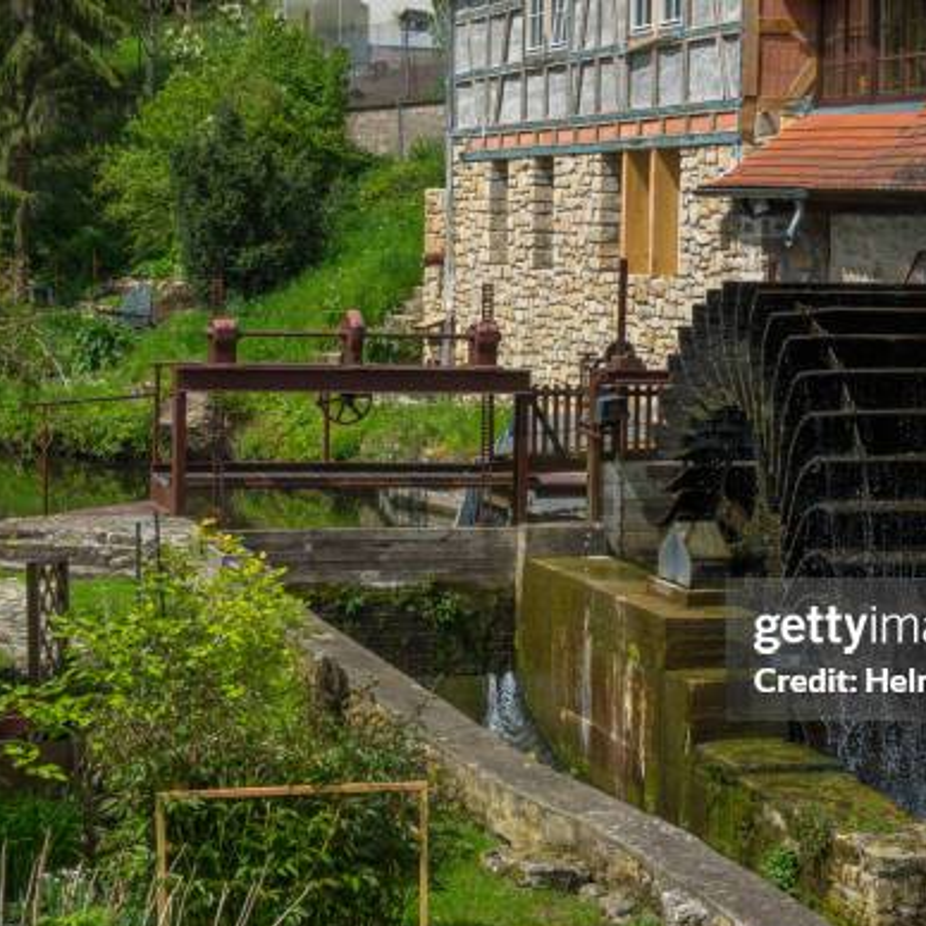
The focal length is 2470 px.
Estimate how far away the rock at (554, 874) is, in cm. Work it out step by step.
Edge pixels: (515, 870), (591, 881)
Physical size ~ 28.4 cm
Size in the image = sqrt((591 - 515)**2 + (881 - 870)**2) = 77 px
Depth = focal length * physical size / size in the image = 2470 * 28.4 / 77 = 911.0 cm
